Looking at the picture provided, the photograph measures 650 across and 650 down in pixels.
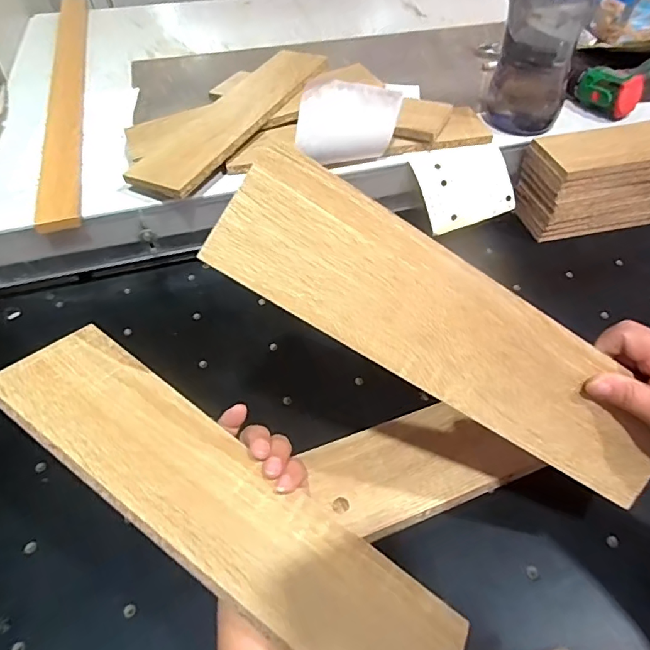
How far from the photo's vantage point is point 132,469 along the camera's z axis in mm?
363

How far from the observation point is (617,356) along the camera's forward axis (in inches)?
14.51

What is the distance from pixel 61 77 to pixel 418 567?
2.848 ft

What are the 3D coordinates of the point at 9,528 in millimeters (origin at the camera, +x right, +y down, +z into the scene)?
(-286, 182, 490)

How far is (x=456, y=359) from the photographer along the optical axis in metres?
0.347

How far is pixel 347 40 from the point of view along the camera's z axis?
0.925 metres

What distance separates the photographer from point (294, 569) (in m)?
0.358

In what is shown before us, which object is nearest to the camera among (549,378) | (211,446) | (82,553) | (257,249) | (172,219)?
(257,249)

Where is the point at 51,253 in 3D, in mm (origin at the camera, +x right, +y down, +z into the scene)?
(-334, -91, 622)

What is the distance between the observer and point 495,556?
1.483ft

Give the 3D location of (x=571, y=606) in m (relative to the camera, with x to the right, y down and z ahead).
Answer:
(0.205, 0.231, 0.428)

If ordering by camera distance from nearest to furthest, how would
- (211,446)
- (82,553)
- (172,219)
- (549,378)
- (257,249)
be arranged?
(257,249)
(549,378)
(211,446)
(82,553)
(172,219)

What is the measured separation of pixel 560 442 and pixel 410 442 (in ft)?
0.517

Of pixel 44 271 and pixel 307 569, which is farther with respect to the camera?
pixel 44 271

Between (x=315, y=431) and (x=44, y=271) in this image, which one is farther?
(x=44, y=271)

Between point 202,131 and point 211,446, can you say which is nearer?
point 211,446

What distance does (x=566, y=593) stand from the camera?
1.425 ft

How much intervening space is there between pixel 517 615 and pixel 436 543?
0.079 meters

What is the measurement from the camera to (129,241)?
0.632m

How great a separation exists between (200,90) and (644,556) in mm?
835

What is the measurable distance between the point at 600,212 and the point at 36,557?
0.778 meters

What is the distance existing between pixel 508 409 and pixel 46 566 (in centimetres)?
41.4

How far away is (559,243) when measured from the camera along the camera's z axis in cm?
70.5
